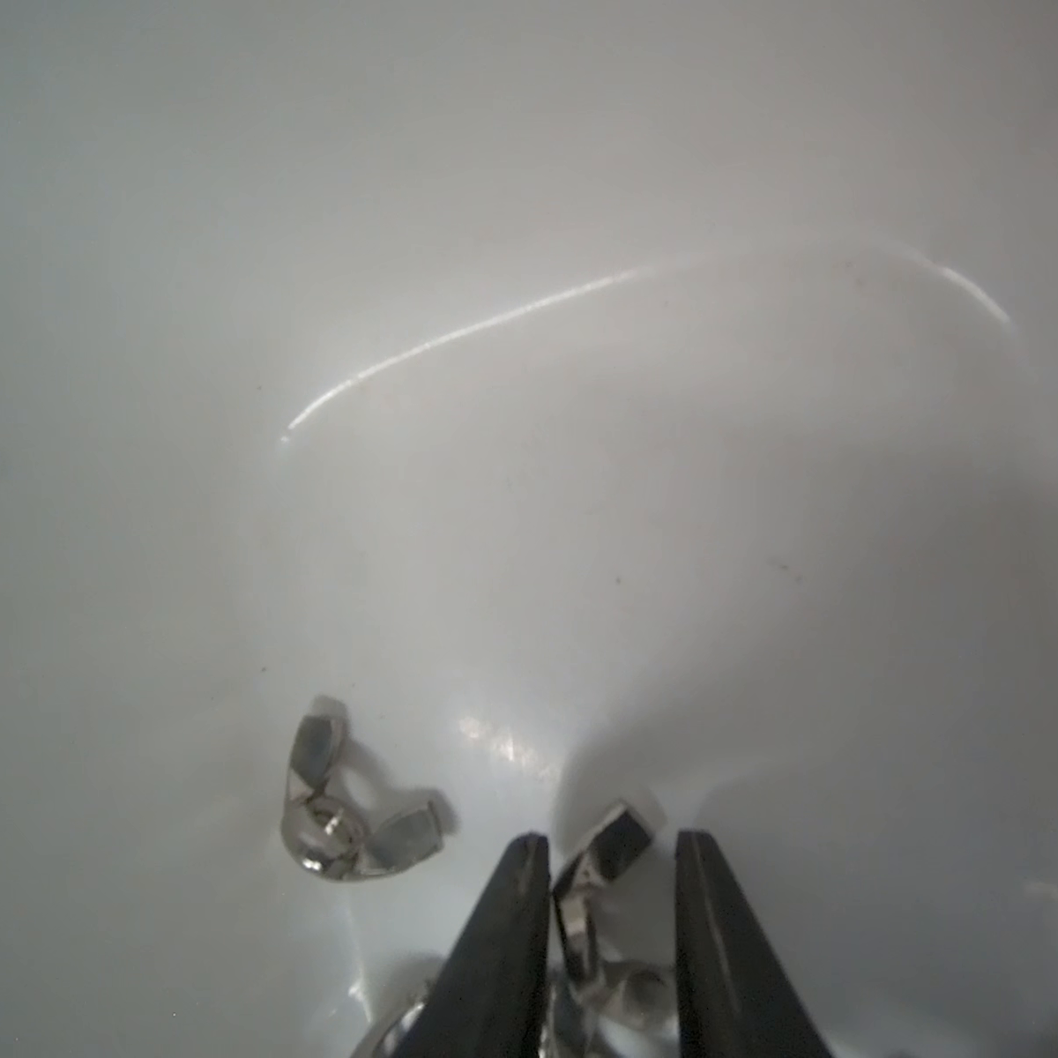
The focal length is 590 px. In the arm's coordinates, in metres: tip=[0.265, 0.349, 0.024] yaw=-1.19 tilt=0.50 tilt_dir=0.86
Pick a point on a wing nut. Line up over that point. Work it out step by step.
Wing nut: pixel (603, 871)
Where the gripper would land: (623, 862)
Offset right in the image: about -0.003 m
Offset up in the image: about -0.001 m
Image right, in the arm's axes = (cos(yaw), sin(yaw)) = (cos(-1.19), sin(-1.19)) = (0.372, -0.928)
Image up, in the arm's axes = (-sin(yaw), cos(yaw)) = (0.928, 0.372)
Move = offset right * image right + offset up * image up = -0.003 * (0.372, -0.928) + (-0.001) * (0.928, 0.372) = (-0.002, 0.002) m
Target = tip + move = (0.265, 0.349) + (-0.002, 0.002) = (0.263, 0.351) m
Length of the move = sqrt((-0.002)^2 + 0.002^2) = 0.003 m
Lined up before moving (within 0.02 m)? 0.003 < 0.02, so yes
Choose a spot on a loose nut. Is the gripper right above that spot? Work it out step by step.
Loose nut: pixel (346, 815)
Where the gripper would land: (623, 862)
Offset right in the image: about -0.056 m
Offset up in the image: about -0.001 m
Image right, in the arm's axes = (cos(yaw), sin(yaw)) = (cos(-1.19), sin(-1.19)) = (0.372, -0.928)
Image up, in the arm's axes = (-sin(yaw), cos(yaw)) = (0.928, 0.372)
Move = offset right * image right + offset up * image up = -0.056 * (0.372, -0.928) + (-0.001) * (0.928, 0.372) = (-0.022, 0.052) m
Target = tip + move = (0.265, 0.349) + (-0.022, 0.052) = (0.243, 0.401) m
Length of the move = sqrt((-0.022)^2 + 0.052^2) = 0.056 m
Lined up (within 0.02 m)? 0.056 >= 0.02, so no
